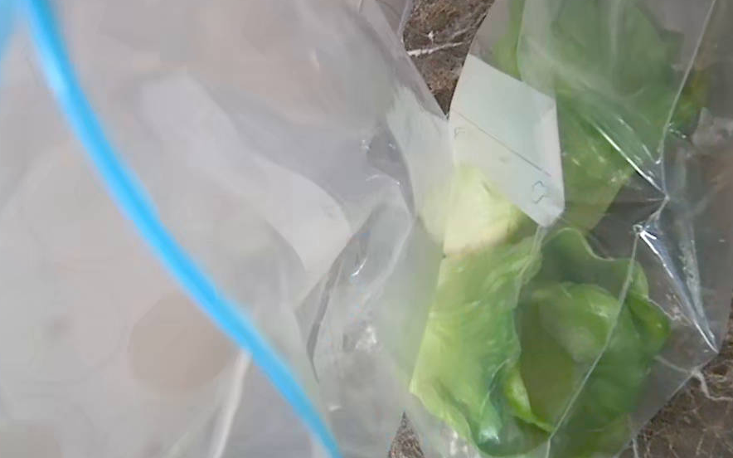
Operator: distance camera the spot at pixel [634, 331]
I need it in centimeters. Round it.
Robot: Maybe 25 centimeters.
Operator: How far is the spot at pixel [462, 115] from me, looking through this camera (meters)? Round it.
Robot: Estimated at 0.32 meters.
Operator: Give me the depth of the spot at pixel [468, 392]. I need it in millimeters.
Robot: Looks like 259 millimeters.
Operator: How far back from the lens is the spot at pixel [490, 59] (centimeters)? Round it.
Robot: That's 31 centimeters.
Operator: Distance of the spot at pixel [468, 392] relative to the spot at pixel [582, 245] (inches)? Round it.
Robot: About 3 inches.
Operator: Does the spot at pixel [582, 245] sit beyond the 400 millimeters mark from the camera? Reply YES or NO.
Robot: NO
